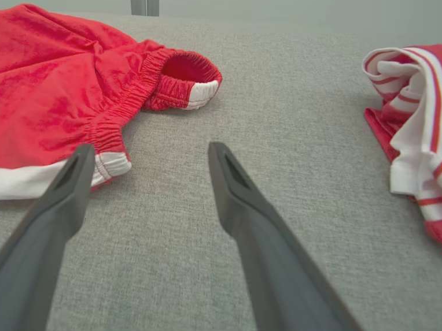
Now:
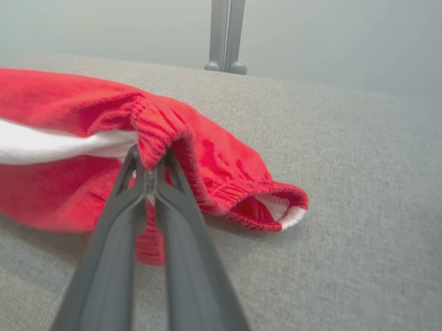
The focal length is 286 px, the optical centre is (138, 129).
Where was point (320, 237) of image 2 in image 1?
[226, 121]
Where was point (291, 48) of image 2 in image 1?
[205, 1]
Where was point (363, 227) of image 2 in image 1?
[261, 109]
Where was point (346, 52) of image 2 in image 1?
[252, 3]
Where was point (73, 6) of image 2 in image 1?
out of view
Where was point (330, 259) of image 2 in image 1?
[235, 134]
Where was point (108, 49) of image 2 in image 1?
hidden
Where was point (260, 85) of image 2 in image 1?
[175, 21]
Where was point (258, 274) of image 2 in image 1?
[173, 154]
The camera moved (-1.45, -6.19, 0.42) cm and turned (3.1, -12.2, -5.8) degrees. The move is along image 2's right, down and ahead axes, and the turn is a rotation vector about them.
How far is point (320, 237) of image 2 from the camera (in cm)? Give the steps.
Match in image 1: (226, 121)
Lens distortion: small
Without the rotation = (226, 121) rotated by (-3.1, 12.2, 5.8) degrees = (298, 150)
Shift in y = 150 − 237 = -87 px
Pixels from centre = 150 − 129 = 21 px
Depth = (focal length × move down − pixels from centre × move ahead) / shift = (286 × (-6.19) − 21 × 0.42) / (-87) = (-1770.34 − 8.82) / (-87) = -1779.16 / (-87) = 20.5 cm
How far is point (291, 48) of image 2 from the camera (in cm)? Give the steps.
Match in image 1: (205, 1)
Lens distortion: small
Without the rotation = (205, 1) rotated by (-3.1, 12.2, 5.8) degrees = (284, 21)
Shift in y = 21 − 48 = -27 px
Pixels from centre = 21 − 129 = -108 px
Depth = (focal length × move down − pixels from centre × move ahead) / shift = (286 × (-6.19) − (-108) × 0.42) / (-27) = (-1770.34 − (-45.36)) / (-27) = -1724.98 / (-27) = 63.9 cm
